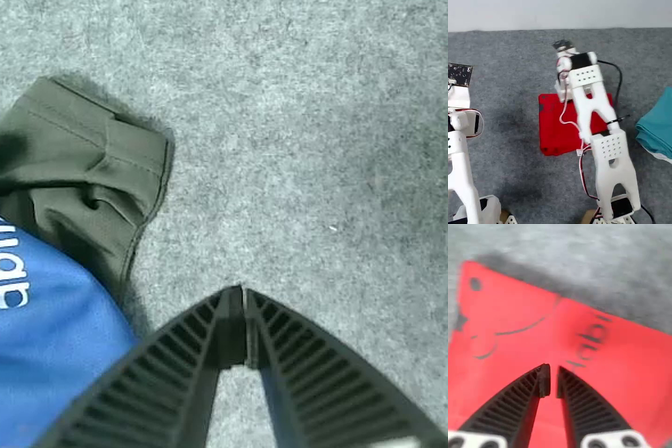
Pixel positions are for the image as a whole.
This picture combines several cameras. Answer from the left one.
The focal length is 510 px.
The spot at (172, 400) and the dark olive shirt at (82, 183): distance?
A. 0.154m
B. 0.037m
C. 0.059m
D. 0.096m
A
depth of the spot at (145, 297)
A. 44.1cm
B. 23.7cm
B
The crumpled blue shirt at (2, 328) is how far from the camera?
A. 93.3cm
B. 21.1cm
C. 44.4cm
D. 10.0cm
B
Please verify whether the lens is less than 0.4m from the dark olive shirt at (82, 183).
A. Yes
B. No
A
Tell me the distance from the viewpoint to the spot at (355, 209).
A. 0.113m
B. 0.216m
B
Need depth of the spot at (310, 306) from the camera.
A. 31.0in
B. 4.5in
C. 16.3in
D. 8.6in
D
